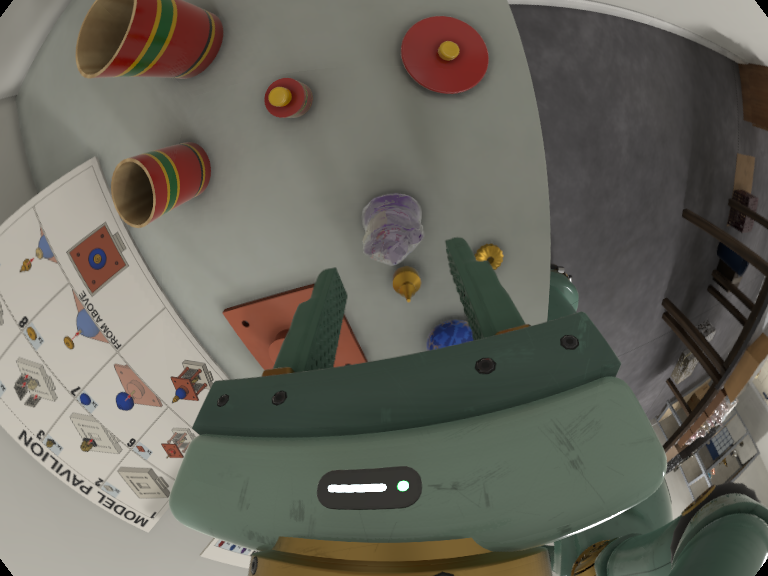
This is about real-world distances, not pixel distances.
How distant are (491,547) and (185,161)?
0.264 m

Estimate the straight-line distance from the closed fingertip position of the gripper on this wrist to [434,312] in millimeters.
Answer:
149

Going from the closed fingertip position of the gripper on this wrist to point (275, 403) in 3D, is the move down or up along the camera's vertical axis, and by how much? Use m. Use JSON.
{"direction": "down", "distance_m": 0.039}

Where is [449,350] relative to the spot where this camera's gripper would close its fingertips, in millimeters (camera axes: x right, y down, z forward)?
(10, 25, -88)

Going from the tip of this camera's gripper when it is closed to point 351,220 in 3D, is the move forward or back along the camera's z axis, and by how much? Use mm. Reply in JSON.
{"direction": "forward", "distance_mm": 84}

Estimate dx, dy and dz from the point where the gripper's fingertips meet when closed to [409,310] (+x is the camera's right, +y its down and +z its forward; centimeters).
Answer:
(2.1, 3.3, 13.6)

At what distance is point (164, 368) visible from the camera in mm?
274

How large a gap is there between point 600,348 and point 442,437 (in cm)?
4.0

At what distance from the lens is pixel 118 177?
0.135m

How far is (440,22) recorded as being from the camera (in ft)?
0.453

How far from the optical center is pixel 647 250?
107.7 centimetres

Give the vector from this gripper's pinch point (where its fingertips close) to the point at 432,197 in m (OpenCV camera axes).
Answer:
(0.035, -0.065, 0.072)

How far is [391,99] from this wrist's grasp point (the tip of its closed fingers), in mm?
135

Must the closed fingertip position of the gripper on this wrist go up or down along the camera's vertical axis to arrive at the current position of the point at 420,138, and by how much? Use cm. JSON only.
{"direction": "up", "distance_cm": 10.6}

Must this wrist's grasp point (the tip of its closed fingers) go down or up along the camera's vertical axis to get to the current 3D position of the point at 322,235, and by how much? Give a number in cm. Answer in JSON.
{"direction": "up", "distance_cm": 3.6}

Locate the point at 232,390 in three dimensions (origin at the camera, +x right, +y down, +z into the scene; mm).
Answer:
(-44, 30, 71)

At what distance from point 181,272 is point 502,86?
1.198 feet

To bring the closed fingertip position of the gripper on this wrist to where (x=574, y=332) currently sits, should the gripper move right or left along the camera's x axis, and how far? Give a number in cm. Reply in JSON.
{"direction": "right", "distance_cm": 3.9}

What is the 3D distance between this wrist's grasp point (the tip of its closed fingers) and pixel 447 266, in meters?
0.121

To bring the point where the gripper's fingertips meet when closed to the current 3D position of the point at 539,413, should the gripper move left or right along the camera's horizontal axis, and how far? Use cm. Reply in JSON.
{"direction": "right", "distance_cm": 2.3}
